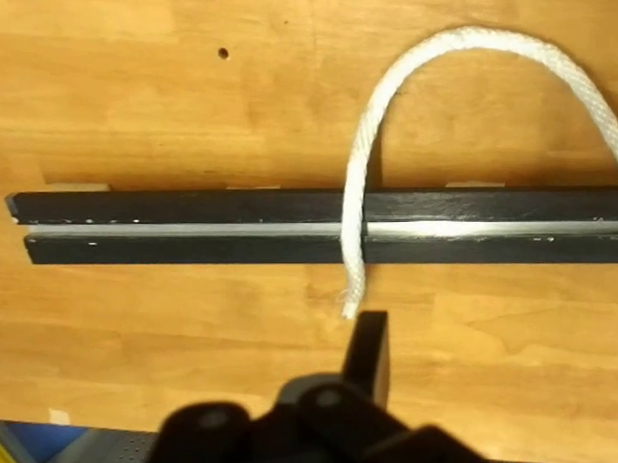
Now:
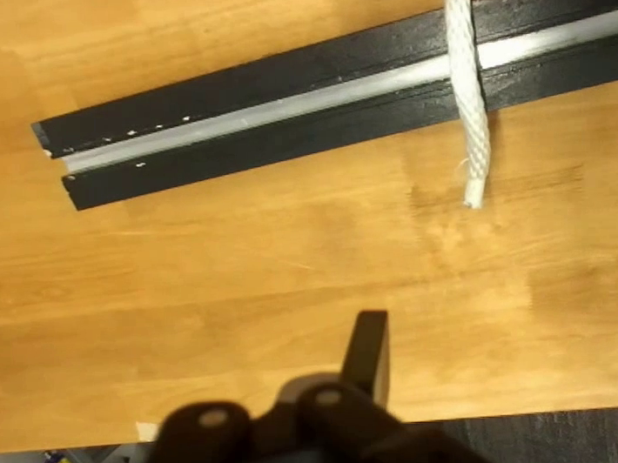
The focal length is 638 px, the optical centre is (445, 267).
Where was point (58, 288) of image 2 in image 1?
out of view
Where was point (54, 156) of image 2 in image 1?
[20, 223]
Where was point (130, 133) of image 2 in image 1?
[88, 221]
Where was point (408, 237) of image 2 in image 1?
[299, 316]
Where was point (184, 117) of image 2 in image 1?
[135, 220]
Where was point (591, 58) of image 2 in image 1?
[442, 246]
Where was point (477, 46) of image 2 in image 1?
[364, 223]
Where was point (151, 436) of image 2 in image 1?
[60, 420]
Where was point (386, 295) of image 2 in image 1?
[274, 352]
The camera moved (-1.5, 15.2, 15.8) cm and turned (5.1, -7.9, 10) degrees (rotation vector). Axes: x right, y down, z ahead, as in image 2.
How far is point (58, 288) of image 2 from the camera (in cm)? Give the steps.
In image 1: out of view, so can't triangulate
Depth by eye ≈ 57.9 cm
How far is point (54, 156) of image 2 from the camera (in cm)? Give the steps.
In image 1: (20, 223)
Lens distortion: small
Corrected for the turn = (20, 223) rotated by (-5.1, 7.9, -10) degrees = (139, 343)
Shift in y = 343 − 156 = 187 px
Pixels from centre = 343 − 267 = 76 px
Depth = (focal length × move down − pixels from centre × move ahead) / shift = (638 × 15.2 − 76 × 15.8) / 187 = (9697.6 − 1200.8) / 187 = 8496.8 / 187 = 45.4 cm
